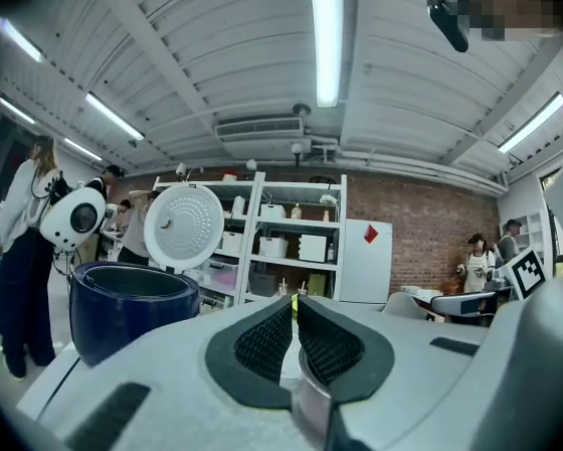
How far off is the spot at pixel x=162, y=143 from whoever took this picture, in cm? Its depth is about 255.7 cm.
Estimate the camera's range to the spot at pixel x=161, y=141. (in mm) That's 2495 mm.
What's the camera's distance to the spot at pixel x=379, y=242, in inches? Approximately 54.2 in.
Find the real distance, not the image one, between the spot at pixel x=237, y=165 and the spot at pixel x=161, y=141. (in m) Approximately 1.874 m.
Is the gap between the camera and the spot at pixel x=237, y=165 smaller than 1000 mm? no
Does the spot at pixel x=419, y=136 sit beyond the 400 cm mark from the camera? no
